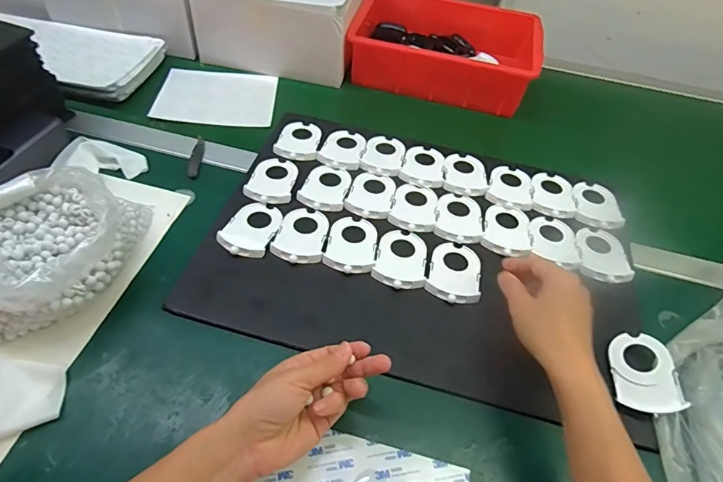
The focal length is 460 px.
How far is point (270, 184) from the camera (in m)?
0.593
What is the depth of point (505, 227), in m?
0.565
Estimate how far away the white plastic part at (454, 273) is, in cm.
52.1
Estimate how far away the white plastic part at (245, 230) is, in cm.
54.1
